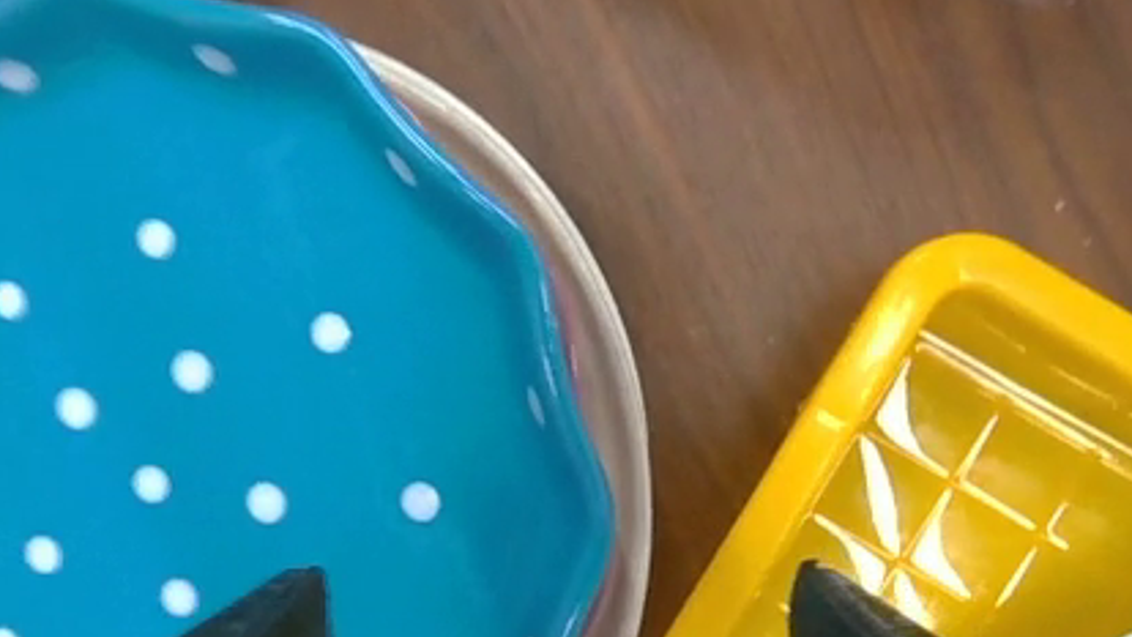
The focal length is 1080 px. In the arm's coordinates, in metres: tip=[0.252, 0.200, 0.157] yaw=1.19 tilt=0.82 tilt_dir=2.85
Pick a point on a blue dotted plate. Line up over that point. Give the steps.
Blue dotted plate: at (110, 318)
Going straight down, the gripper lands at: (577, 550)
Error right in the picture ≈ -0.098 m
Error up in the picture ≈ 0.042 m
Picture right, in the arm's axes = (cos(yaw), sin(yaw)) = (cos(1.19), sin(1.19)) = (0.372, 0.928)
Picture up, in the arm's axes = (-sin(yaw), cos(yaw)) = (-0.928, 0.372)
Move = error right * picture right + error up * picture up = -0.098 * (0.372, 0.928) + 0.042 * (-0.928, 0.372) = (-0.075, -0.075) m
Target = tip + move = (0.252, 0.200) + (-0.075, -0.075) = (0.177, 0.125) m
Distance to move = sqrt((-0.075)^2 + (-0.075)^2) = 0.106 m
Lined up already (within 0.02 m)? 0.106 >= 0.02, so no
